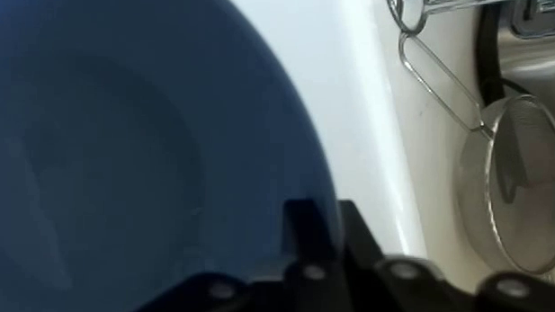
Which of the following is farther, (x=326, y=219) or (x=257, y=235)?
(x=257, y=235)

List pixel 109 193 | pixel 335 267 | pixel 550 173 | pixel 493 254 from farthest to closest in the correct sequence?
pixel 550 173 > pixel 493 254 > pixel 109 193 > pixel 335 267

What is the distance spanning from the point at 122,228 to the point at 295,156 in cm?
7.0

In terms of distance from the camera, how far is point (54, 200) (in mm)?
205

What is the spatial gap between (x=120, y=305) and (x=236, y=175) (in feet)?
0.195

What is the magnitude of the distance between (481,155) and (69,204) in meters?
0.601

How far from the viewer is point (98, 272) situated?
207 mm

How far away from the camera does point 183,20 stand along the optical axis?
0.552 feet

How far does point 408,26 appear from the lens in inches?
25.42

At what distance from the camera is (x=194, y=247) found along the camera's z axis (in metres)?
0.205

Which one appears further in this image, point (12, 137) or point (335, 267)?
point (12, 137)

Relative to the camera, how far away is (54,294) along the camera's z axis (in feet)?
0.676

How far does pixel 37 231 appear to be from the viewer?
0.673ft

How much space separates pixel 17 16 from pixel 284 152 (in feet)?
0.279

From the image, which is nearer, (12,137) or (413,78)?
(12,137)

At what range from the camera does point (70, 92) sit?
19.7 centimetres

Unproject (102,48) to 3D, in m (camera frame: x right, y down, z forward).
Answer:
(-0.051, -0.031, 0.187)

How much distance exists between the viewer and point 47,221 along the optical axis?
0.205m

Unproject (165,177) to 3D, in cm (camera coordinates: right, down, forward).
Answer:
(-3.5, 0.7, 20.3)

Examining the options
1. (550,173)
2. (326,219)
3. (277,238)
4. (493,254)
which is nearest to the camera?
(326,219)

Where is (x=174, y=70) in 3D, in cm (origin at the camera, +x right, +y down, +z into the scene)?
(-2.9, -2.4, 18.4)

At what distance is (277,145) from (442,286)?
0.197 feet

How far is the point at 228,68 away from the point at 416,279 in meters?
0.073
